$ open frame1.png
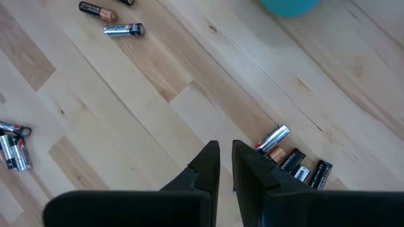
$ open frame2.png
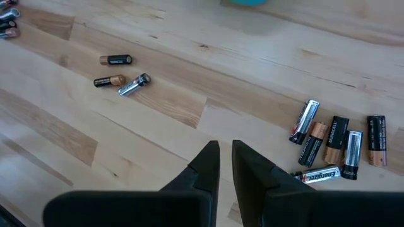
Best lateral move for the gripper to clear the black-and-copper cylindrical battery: left.
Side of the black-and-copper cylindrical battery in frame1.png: left.
